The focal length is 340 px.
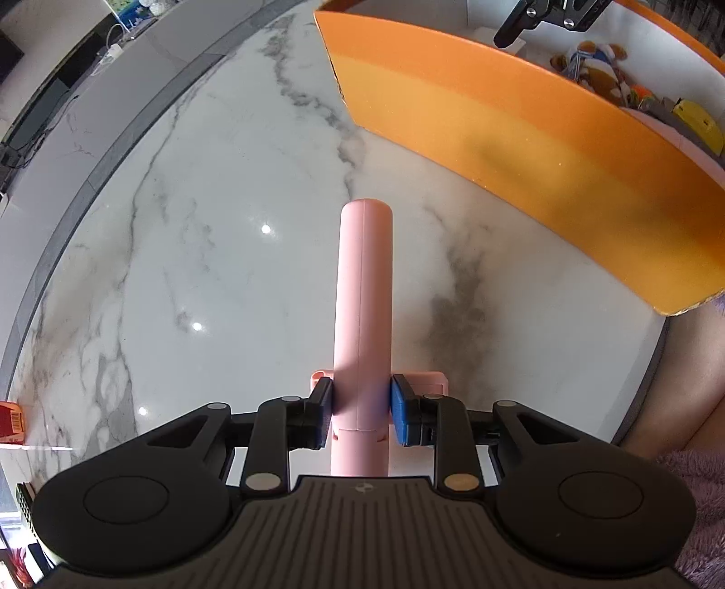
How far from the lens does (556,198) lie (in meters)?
0.18

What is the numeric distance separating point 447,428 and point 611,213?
6.37 inches

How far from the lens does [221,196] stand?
27.7 cm

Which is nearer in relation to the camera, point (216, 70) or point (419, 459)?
point (419, 459)

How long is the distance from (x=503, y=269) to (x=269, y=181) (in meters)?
0.20

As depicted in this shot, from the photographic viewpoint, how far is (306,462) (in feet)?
0.66

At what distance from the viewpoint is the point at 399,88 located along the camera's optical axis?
0.644ft

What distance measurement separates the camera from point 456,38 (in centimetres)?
12.8

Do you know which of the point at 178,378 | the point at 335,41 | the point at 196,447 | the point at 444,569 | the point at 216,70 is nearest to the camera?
the point at 444,569

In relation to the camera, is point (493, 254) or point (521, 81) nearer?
point (521, 81)

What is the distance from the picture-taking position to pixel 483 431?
0.10 meters

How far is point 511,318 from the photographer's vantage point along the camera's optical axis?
0.655 ft

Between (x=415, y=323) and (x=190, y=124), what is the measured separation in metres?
0.35

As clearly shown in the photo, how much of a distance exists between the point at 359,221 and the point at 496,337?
11.2 centimetres

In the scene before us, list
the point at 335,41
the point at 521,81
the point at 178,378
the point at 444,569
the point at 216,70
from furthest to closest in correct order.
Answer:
the point at 216,70
the point at 178,378
the point at 335,41
the point at 521,81
the point at 444,569

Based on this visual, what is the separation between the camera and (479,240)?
0.22 m

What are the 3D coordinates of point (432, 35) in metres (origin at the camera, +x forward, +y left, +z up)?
(0.136, -0.037, 0.142)

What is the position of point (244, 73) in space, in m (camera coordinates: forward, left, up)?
(0.336, 0.150, 0.290)

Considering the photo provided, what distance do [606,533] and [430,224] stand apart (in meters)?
0.21

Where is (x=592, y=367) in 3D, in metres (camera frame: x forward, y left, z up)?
(0.180, -0.148, -0.042)

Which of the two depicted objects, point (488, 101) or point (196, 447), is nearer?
point (196, 447)

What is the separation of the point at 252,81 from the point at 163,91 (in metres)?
1.33

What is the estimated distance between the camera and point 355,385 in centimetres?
13.6
